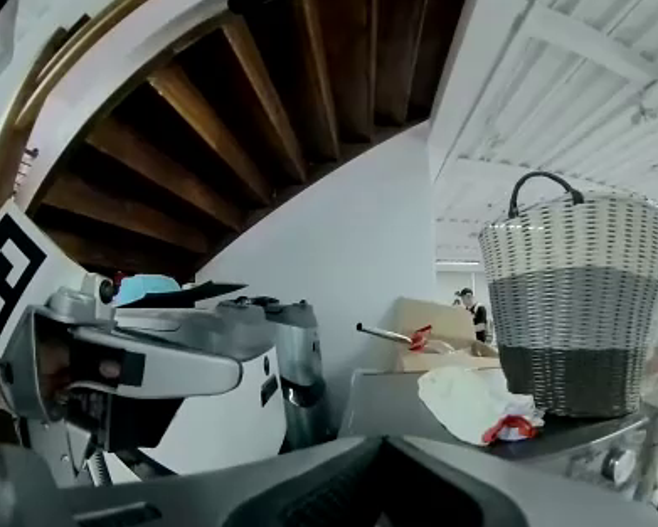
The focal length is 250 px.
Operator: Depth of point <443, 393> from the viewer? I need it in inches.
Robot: 18.1
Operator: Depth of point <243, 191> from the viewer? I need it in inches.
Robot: 64.0
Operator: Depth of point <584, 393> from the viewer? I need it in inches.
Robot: 10.5
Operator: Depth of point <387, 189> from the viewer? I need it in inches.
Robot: 72.0
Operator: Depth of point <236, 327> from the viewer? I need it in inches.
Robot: 22.7
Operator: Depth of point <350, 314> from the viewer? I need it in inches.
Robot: 68.9
